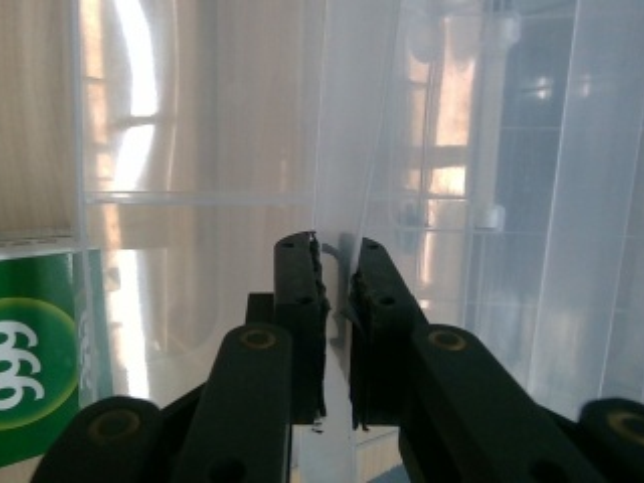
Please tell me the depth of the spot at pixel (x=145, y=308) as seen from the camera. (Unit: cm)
~26.7 cm
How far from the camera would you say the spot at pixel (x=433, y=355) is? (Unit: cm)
~7.2 cm
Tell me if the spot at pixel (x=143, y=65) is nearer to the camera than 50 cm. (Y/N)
Y
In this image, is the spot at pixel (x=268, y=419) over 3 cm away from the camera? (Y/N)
Y
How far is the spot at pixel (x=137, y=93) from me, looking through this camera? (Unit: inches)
~9.6 in
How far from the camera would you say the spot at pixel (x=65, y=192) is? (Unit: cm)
~22.8 cm
